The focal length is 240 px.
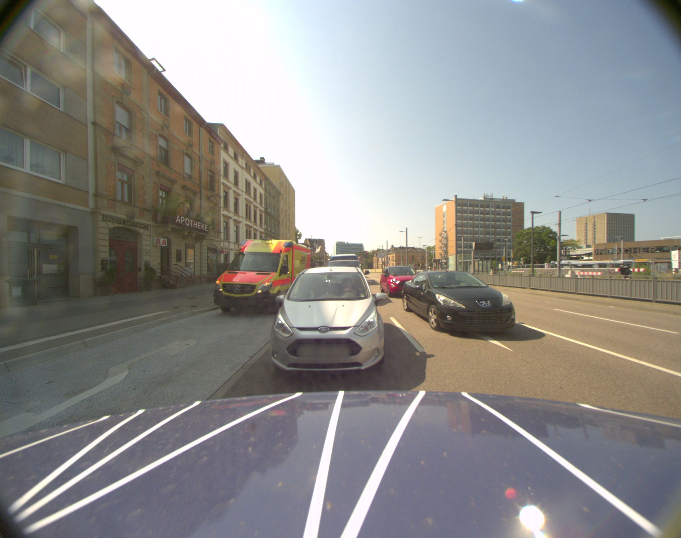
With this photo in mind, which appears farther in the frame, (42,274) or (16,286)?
(42,274)

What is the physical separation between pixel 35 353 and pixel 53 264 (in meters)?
11.2

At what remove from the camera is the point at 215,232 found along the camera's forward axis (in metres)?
24.3

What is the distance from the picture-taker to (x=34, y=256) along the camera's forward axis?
10.7 metres

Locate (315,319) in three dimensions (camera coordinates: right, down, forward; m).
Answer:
(-0.39, 0.69, 3.48)

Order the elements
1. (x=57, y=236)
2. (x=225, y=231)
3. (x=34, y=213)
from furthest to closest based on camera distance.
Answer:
(x=225, y=231), (x=57, y=236), (x=34, y=213)

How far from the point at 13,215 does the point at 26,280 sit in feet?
9.32

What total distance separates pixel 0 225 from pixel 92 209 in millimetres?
3651

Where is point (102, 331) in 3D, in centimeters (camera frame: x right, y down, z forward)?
(-560, 140, 559)

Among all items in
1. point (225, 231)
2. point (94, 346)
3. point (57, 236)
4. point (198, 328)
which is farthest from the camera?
point (225, 231)

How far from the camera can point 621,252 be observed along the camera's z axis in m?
49.8

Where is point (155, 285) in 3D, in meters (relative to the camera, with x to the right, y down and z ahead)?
(-13.05, 0.95, 16.78)

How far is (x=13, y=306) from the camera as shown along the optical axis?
875 cm

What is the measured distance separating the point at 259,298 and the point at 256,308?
1.00 ft

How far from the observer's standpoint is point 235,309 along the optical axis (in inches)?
284

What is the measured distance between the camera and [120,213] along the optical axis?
13982 millimetres

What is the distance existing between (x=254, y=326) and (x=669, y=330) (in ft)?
35.7

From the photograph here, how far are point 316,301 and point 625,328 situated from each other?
8.08 m

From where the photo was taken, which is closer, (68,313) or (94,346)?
(94,346)

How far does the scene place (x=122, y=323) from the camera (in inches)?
255

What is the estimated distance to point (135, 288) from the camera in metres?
15.3

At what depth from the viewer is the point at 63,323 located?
6.81 meters

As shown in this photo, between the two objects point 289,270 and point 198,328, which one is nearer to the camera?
point 198,328
